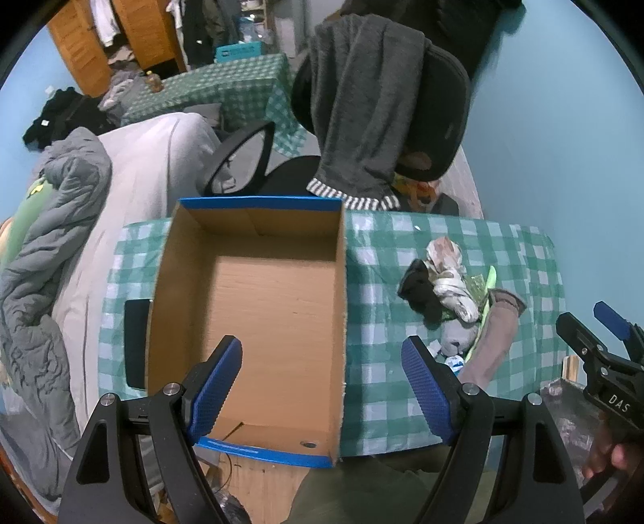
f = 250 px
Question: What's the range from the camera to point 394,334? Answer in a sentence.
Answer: It's roughly 13.9 inches from the lens.

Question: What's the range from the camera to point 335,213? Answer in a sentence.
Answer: It's roughly 12.4 inches from the lens.

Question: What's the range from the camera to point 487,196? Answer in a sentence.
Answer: It's roughly 28.1 inches from the lens.

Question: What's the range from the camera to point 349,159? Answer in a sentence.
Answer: It's roughly 25.3 inches from the lens.

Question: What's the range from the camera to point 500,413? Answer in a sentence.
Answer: It's roughly 2.4 inches from the lens.

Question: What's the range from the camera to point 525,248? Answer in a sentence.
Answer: It's roughly 15.7 inches from the lens.

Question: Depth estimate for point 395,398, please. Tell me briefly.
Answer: Depth: 12.8 inches.

